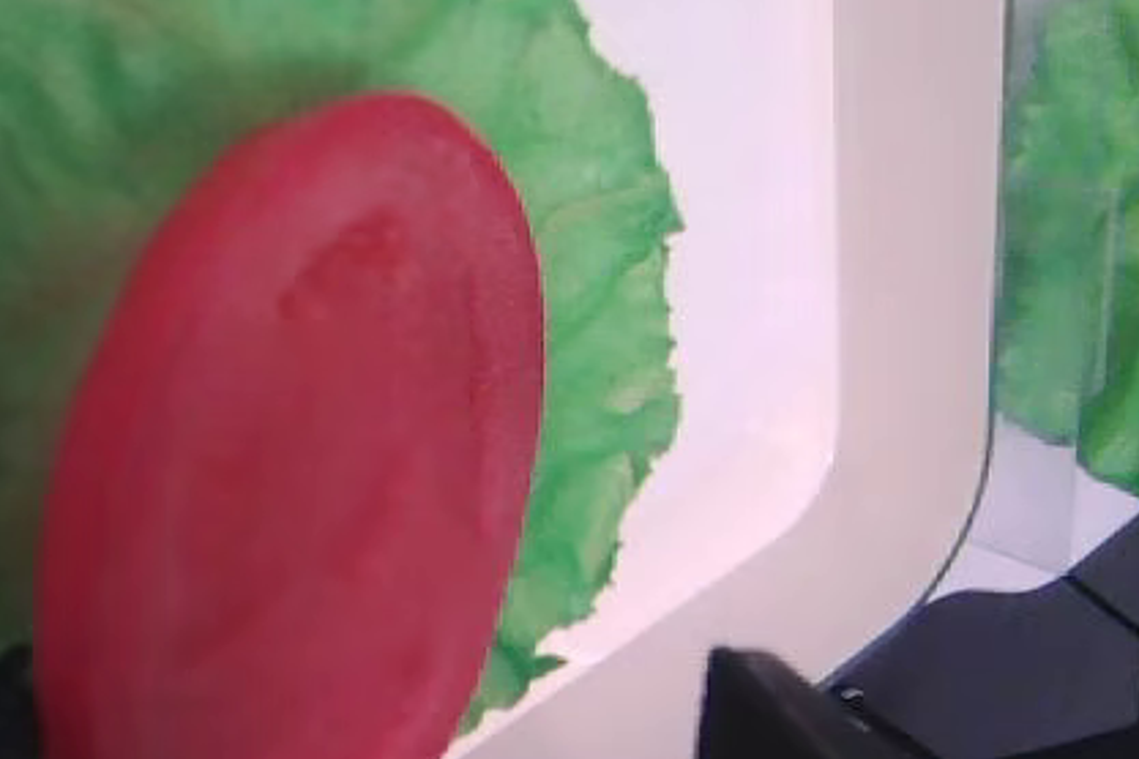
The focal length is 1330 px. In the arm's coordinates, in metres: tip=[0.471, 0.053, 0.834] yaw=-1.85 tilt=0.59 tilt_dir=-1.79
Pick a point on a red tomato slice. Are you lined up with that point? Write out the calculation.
Red tomato slice: at (288, 492)
Going straight down, the gripper lands at: (349, 660)
Error right in the image ~ -0.007 m
Error up in the image ~ 0.020 m
Image right, in the arm's axes = (cos(yaw), sin(yaw)) = (cos(-1.85), sin(-1.85)) = (-0.276, -0.961)
Image up, in the arm's axes = (-sin(yaw), cos(yaw)) = (0.961, -0.276)
Move = error right * image right + error up * image up = -0.007 * (-0.276, -0.961) + 0.020 * (0.961, -0.276) = (0.021, 0.001) m
New position = tip + move = (0.471, 0.053) + (0.021, 0.001) = (0.492, 0.054) m
Distance to move = sqrt(0.021**2 + 0.001**2) = 0.021 m
Lined up (within 0.02 m)? 0.021 >= 0.02, so no
